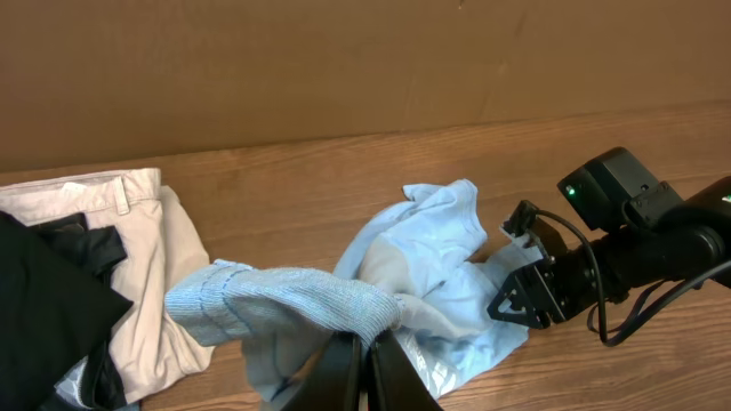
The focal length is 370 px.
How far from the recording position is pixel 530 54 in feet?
1.851

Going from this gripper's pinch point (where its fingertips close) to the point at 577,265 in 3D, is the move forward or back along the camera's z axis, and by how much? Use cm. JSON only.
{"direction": "forward", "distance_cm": 28.4}

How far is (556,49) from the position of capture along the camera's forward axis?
0.565 metres

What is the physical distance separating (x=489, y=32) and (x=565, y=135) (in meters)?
0.294

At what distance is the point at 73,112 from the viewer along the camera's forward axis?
506 mm

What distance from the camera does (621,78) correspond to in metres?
0.651

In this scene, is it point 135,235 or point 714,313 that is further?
point 714,313

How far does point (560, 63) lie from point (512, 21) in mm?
145

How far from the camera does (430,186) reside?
23.65 inches

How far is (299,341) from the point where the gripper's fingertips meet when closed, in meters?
0.026

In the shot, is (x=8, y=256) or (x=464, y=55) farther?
(x=464, y=55)

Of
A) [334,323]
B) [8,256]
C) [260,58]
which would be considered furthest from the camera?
[260,58]

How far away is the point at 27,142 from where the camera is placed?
535 millimetres

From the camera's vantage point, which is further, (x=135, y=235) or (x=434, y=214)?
(x=434, y=214)

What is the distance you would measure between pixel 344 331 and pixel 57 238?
0.451 meters

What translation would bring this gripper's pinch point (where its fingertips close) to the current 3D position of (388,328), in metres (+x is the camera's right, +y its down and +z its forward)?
(0.006, -0.005, -0.008)

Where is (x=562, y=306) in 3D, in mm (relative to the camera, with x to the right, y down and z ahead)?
(200, 103, 379)

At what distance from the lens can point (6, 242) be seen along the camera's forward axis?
1.179 ft

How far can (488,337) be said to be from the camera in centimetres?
47.5

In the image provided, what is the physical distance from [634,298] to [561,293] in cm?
23.9

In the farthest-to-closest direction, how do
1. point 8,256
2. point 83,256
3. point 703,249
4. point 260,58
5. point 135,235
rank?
1. point 260,58
2. point 135,235
3. point 83,256
4. point 8,256
5. point 703,249

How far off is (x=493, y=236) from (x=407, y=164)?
0.183 m

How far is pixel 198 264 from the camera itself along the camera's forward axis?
493mm

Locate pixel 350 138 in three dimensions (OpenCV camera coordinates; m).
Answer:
(-0.030, -0.118, 0.651)

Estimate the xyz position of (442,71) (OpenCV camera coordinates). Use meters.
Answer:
(0.114, -0.205, 0.561)

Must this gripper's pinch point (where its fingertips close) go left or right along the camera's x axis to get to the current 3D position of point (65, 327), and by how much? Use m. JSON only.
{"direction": "left", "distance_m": 0.290}

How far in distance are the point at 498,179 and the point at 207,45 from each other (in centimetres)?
48.1
